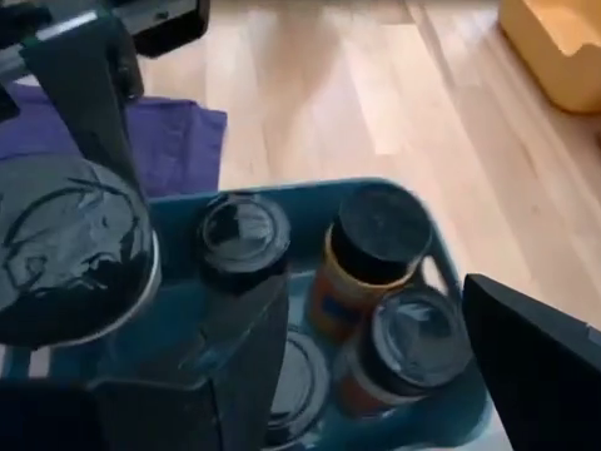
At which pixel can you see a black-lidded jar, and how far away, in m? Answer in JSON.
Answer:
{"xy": [413, 345], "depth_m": 0.159}

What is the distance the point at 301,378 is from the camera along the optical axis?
15.0 centimetres

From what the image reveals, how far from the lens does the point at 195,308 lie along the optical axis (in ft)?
0.872

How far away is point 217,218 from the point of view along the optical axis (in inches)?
7.15

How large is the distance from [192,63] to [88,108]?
0.300 metres

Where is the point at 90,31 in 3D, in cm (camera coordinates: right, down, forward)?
(-6.0, -5.6, 12.3)

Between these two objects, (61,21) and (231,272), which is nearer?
(61,21)

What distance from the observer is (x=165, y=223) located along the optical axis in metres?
0.227

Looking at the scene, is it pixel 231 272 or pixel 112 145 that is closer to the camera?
pixel 112 145

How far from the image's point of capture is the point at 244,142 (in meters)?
0.353

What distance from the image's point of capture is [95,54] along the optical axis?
0.126 metres

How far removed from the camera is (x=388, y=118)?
0.377 m

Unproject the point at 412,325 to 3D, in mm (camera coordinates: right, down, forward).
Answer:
(46, 41, 163)

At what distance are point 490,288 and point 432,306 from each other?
0.082 metres

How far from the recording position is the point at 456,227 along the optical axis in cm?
31.7

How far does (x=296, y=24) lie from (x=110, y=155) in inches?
14.62

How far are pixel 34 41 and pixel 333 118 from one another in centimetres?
27.8

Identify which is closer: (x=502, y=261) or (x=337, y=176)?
(x=502, y=261)
